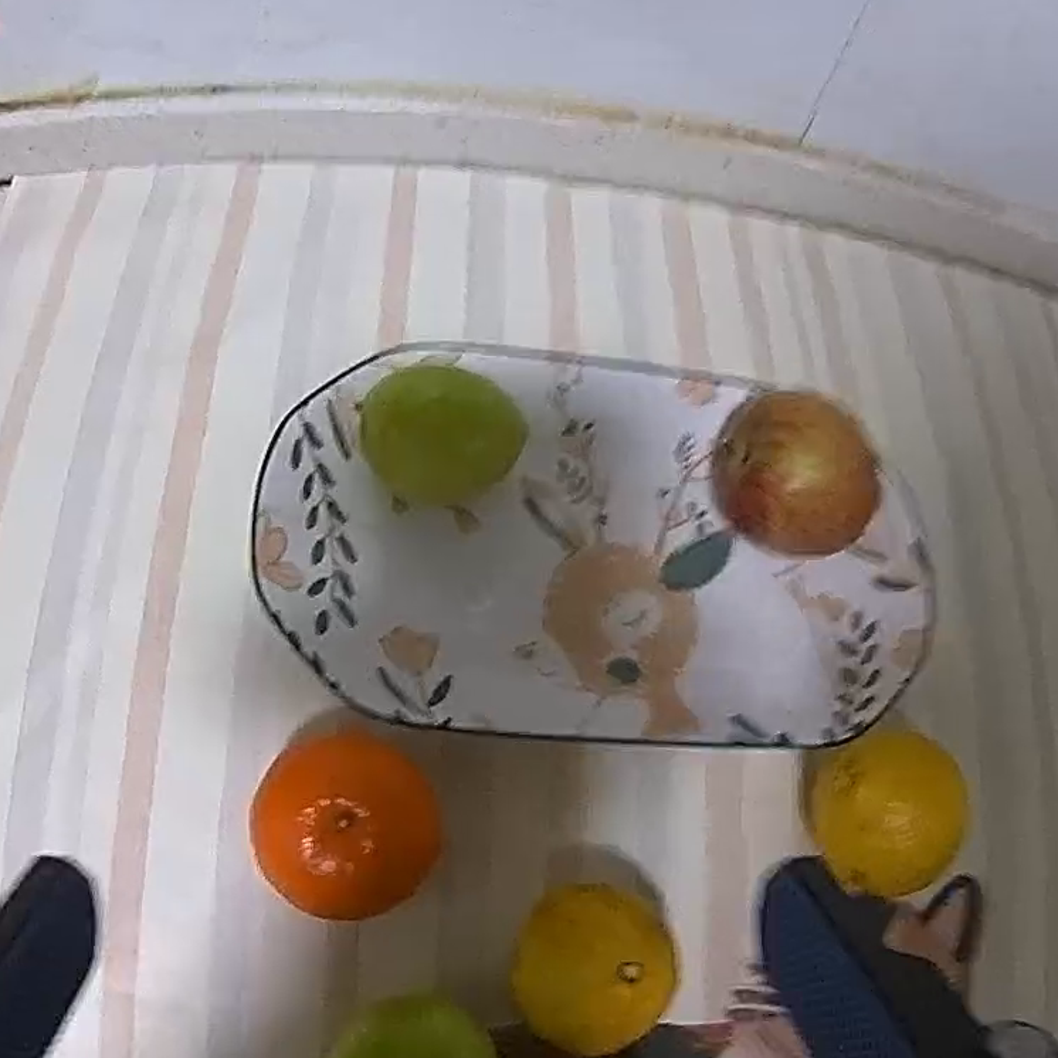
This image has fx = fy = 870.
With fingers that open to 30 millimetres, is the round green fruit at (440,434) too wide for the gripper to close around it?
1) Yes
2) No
1
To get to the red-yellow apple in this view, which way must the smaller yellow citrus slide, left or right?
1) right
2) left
1
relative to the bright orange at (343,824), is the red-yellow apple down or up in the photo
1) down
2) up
2
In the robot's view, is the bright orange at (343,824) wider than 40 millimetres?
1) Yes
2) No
1
